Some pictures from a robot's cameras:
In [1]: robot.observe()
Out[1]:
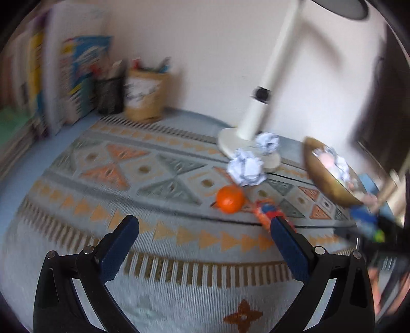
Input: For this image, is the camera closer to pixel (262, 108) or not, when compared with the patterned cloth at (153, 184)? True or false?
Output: False.
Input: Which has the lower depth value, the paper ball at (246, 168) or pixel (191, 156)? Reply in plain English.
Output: The nearer to the camera, of the paper ball at (246, 168) and pixel (191, 156), is the paper ball at (246, 168).
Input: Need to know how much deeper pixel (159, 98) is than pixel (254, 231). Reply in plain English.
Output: The depth of pixel (159, 98) exceeds that of pixel (254, 231) by 11.7 centimeters.
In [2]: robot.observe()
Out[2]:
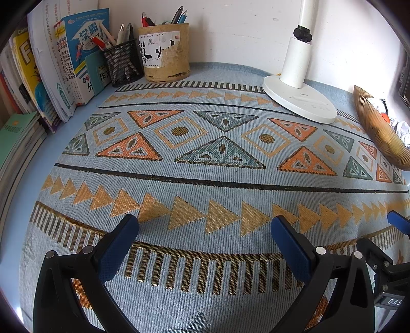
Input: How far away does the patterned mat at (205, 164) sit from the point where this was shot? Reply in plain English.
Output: From the viewpoint of this photo, the patterned mat at (205, 164) is 14.5 centimeters away.
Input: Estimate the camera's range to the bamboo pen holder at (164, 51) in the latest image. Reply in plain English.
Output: From the lens, the bamboo pen holder at (164, 51) in the latest image is about 20.9 centimeters away.
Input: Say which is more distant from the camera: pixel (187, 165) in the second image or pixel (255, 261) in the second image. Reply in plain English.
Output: Of pixel (187, 165) in the second image and pixel (255, 261) in the second image, the more distant from the viewpoint is pixel (187, 165) in the second image.
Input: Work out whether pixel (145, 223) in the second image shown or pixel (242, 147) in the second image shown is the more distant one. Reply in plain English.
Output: In terms of distance to the camera, between pixel (145, 223) in the second image shown and pixel (242, 147) in the second image shown the larger belongs to pixel (242, 147) in the second image shown.
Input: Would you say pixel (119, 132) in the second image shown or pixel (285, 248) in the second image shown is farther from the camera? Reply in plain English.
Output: Given pixel (119, 132) in the second image shown and pixel (285, 248) in the second image shown, the farther one from the lens is pixel (119, 132) in the second image shown.
